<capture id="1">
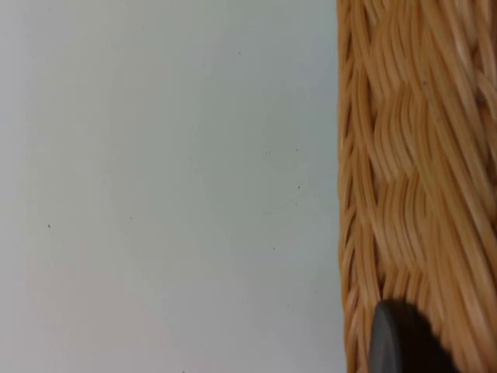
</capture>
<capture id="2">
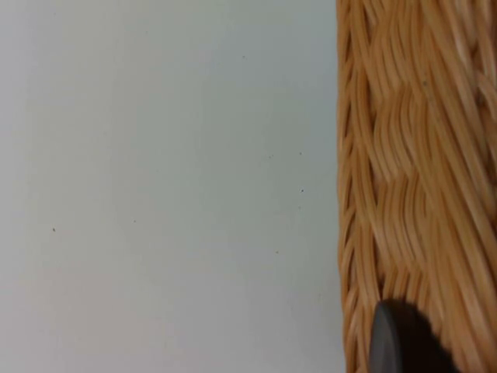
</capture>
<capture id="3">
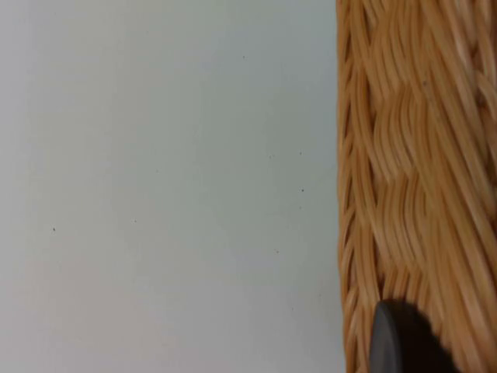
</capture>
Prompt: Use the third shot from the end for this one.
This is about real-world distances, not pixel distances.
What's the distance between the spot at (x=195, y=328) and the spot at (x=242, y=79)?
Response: 5.3 in

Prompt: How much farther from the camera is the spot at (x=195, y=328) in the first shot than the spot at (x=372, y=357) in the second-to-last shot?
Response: 4.9 in

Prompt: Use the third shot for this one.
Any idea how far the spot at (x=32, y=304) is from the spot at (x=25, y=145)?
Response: 2.9 in

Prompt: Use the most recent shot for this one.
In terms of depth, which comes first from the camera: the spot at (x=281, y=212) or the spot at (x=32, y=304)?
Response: The spot at (x=32, y=304)

